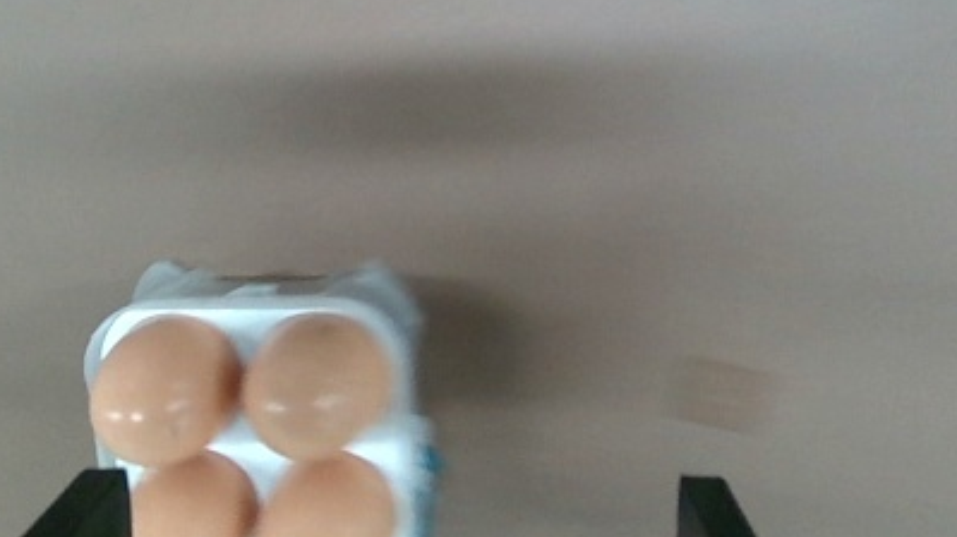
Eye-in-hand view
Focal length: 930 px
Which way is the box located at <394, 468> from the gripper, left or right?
Left.

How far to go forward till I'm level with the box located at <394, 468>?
Roughly 114 mm.

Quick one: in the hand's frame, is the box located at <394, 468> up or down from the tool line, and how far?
49 mm down.

